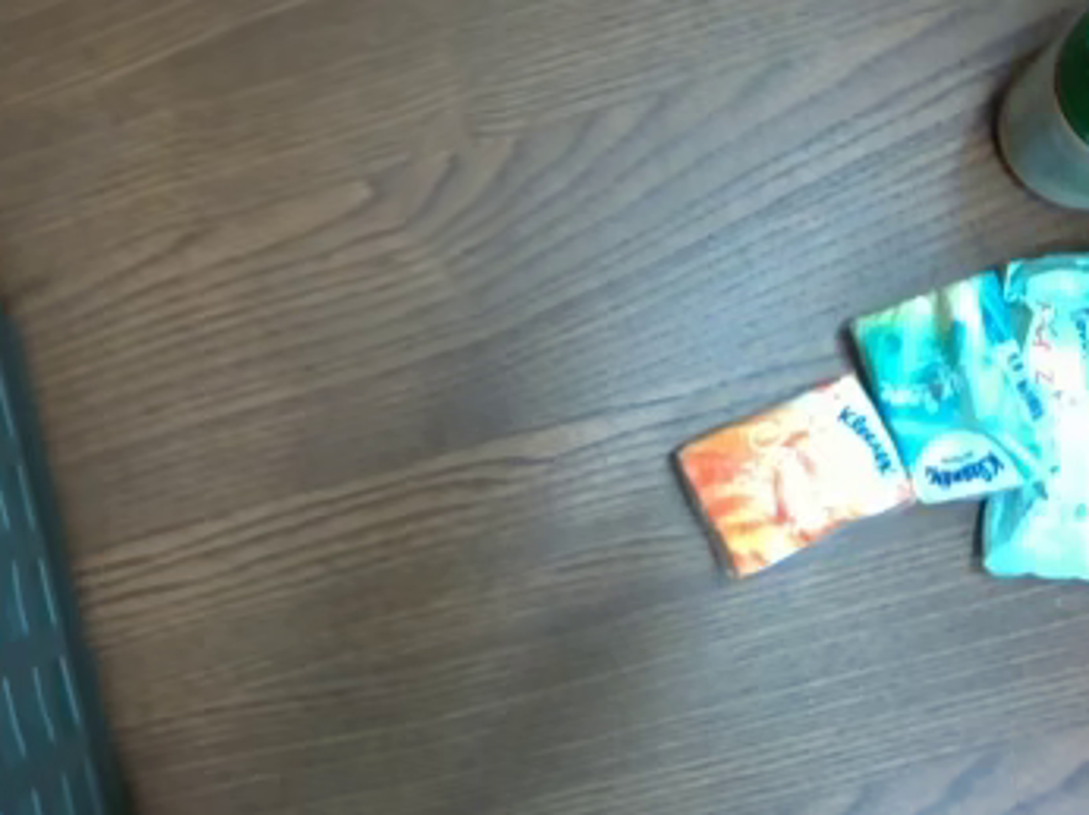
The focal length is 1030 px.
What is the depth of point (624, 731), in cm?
39.3
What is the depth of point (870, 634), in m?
0.391
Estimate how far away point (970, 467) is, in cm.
36.5
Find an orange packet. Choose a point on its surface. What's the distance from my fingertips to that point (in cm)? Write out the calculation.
Where the fingertips would meet: pixel (499, 640), depth ~ 9.5 cm
Orange packet: pixel (797, 470), depth ~ 37.5 cm
Forward = object depth - fingertip depth = 37.5 - 9.5 = 28.0 cm
Right of the fingertips ~ 10.6 cm
Down from the fingertips ~ 3.6 cm
Total distance = sqrt(forward**2 + right**2 + down**2) = sqrt(28.0**2 + 10.6**2 + 3.6**2) = 30.2 cm
